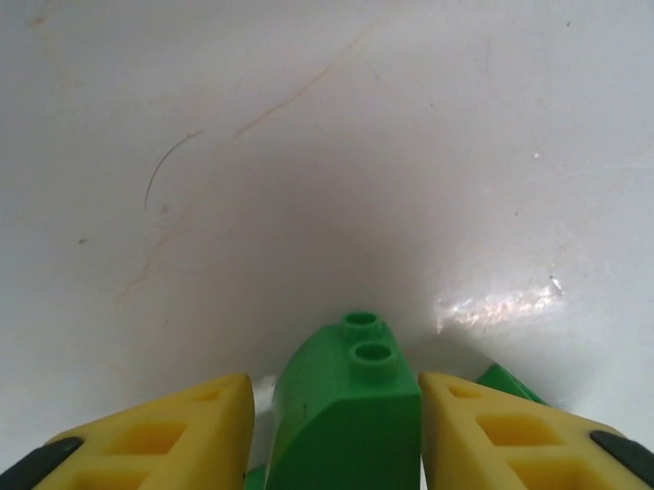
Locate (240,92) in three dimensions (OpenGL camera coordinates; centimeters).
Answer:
(-1.9, 3.4, -8.8)

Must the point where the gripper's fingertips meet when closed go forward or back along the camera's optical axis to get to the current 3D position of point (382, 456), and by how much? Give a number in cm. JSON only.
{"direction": "back", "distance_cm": 1.9}

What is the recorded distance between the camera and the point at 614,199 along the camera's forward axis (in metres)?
0.10

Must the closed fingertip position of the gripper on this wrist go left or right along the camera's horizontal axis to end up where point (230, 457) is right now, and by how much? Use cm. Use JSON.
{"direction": "left", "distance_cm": 2.0}

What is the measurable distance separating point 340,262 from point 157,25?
0.217 ft

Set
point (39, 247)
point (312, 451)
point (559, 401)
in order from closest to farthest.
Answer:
point (312, 451)
point (39, 247)
point (559, 401)

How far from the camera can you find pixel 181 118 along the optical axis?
0.292 feet

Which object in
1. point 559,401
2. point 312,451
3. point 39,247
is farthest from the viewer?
point 559,401

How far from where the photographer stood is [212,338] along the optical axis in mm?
101

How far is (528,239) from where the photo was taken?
0.333ft

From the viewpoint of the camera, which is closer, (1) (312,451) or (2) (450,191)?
(1) (312,451)

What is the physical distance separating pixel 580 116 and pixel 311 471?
0.10m

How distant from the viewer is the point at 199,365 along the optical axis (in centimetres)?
10.3

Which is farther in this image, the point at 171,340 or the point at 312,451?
the point at 171,340

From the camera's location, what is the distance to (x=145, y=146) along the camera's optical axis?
9.0cm

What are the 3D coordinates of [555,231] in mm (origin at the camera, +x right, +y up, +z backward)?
(58, 3, -101)

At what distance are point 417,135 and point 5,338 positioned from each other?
0.11 meters

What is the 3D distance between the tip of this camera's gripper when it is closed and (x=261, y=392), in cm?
2.3

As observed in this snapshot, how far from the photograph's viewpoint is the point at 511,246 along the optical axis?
0.10 metres

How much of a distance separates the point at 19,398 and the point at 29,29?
8.8cm

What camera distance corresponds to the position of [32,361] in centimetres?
9.9

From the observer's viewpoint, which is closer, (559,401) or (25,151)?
(25,151)

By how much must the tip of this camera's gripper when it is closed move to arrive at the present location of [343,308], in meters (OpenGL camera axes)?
(0.003, 0.019, -0.009)

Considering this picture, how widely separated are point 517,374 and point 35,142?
13.3cm

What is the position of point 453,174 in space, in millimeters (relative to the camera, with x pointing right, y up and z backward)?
(30, 17, -96)

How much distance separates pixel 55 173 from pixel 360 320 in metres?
0.08

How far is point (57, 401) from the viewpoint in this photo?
102 millimetres
